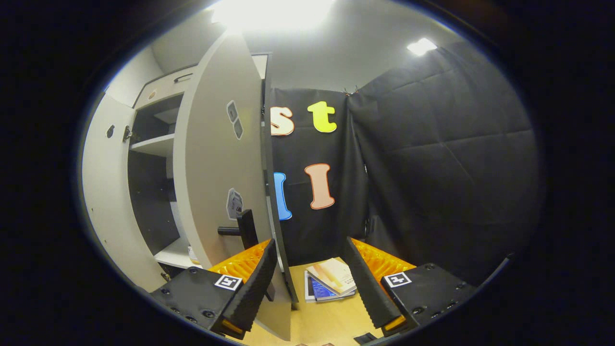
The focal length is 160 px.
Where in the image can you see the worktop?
(317, 322)

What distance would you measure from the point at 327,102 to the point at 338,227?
99.3cm

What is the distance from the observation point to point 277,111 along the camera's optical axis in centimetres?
85.7

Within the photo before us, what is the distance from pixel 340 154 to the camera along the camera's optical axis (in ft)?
3.149

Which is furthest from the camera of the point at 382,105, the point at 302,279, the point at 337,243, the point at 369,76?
the point at 369,76

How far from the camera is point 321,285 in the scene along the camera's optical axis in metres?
0.483

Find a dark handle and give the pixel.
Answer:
(242, 230)

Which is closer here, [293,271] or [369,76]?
[293,271]

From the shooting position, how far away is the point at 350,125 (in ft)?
3.282

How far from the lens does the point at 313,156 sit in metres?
0.891

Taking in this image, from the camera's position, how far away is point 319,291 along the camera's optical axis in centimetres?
44.9

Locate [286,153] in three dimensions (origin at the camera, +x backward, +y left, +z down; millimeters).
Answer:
(-833, 120, -145)

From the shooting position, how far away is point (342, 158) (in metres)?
0.968

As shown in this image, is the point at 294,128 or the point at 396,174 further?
the point at 294,128

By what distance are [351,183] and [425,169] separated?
490mm

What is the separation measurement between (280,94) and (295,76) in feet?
0.982

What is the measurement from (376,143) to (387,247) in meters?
0.716

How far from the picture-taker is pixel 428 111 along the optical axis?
45.7cm

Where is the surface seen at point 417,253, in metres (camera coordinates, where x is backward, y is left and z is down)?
(-0.538, -0.566, 0.454)
